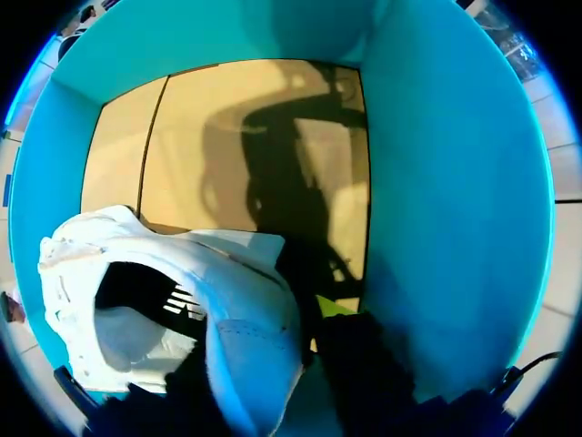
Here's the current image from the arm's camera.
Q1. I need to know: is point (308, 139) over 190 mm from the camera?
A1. No.

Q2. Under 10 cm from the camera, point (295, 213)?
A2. No.

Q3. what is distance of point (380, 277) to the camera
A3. 12.1 cm.

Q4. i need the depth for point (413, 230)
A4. 8.8 cm.

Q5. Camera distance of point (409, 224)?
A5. 9.2 cm.

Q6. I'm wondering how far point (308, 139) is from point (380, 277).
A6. 11.9 cm.

